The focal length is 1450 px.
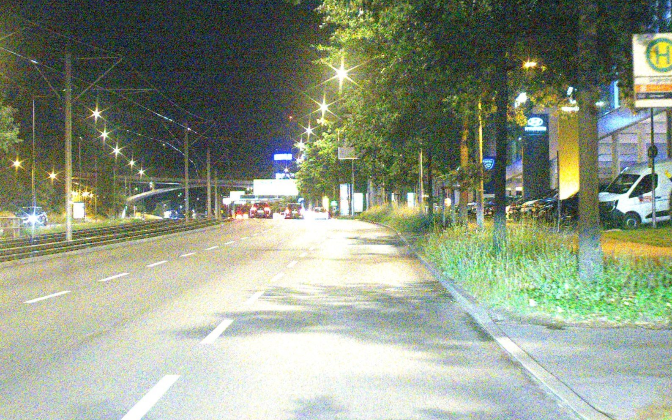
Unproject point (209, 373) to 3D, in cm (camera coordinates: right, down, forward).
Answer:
(-115, 148, 1313)

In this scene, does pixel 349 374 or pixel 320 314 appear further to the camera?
pixel 320 314

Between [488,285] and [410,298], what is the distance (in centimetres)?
156

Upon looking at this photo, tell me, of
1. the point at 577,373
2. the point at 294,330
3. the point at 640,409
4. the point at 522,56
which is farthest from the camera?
the point at 522,56

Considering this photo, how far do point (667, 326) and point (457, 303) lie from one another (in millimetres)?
6265

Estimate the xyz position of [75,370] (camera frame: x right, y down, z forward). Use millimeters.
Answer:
(-2361, 1447, 13147)

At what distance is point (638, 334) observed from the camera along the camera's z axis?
1608cm

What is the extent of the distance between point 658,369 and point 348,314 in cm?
752

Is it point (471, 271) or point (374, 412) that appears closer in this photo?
point (374, 412)

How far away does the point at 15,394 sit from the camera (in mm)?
11521

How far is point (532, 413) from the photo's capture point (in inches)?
425

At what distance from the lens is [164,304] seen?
21.3 meters

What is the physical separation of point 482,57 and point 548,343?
1558cm

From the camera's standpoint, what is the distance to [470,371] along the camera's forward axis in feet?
44.9

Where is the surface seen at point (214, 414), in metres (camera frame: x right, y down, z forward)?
(-0.90, 1.50, 10.66)

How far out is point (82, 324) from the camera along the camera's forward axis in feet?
59.3

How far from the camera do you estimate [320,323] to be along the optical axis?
18.6 meters

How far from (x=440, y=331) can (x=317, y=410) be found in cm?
704

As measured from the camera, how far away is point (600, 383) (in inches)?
487

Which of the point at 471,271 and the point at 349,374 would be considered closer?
the point at 349,374

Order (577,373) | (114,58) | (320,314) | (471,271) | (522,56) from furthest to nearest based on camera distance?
1. (114,58)
2. (522,56)
3. (471,271)
4. (320,314)
5. (577,373)

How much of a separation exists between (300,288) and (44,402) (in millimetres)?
14852

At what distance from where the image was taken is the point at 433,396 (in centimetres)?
1171
